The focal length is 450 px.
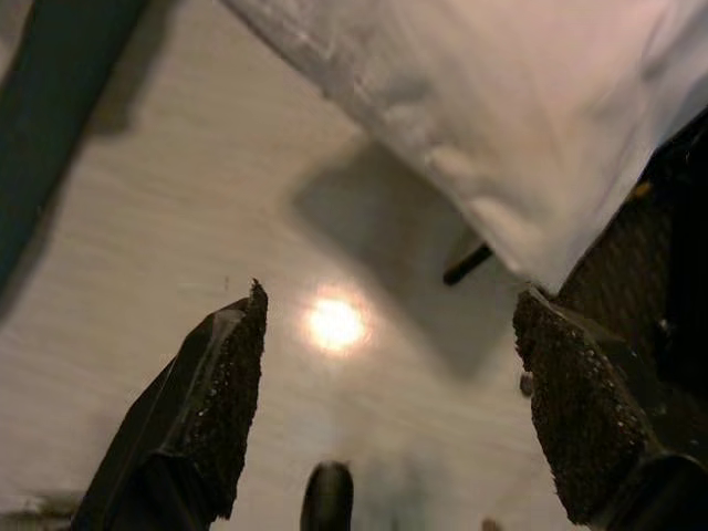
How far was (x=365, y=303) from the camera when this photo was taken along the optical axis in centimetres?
71.5

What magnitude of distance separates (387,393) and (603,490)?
24.39 inches

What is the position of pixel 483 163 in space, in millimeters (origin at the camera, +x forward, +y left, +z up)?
(254, -73, 54)

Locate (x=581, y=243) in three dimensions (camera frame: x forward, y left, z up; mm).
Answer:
(276, -140, 9)

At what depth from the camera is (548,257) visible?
270 mm

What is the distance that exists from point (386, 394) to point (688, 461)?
2.072ft

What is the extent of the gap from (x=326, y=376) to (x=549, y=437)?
0.609 m

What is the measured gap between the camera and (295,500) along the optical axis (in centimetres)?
65.1

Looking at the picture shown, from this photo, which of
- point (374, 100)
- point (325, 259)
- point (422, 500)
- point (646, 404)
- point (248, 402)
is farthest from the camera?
point (325, 259)

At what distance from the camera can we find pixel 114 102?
0.833m

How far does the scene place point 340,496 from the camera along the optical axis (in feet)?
2.074

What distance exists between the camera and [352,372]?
679 millimetres

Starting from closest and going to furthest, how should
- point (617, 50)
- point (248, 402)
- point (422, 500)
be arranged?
point (248, 402)
point (617, 50)
point (422, 500)

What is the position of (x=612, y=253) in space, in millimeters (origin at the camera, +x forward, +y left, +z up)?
(726, -417, 8)

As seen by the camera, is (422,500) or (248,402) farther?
(422,500)

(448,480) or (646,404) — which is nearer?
(646,404)

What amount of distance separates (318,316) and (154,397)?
0.638m

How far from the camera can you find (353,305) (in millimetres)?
716

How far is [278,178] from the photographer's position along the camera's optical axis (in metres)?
0.806

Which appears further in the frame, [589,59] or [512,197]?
[512,197]

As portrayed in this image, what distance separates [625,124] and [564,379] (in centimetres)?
20.1

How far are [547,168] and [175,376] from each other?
220 mm

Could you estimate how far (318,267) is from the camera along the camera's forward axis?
2.421 ft
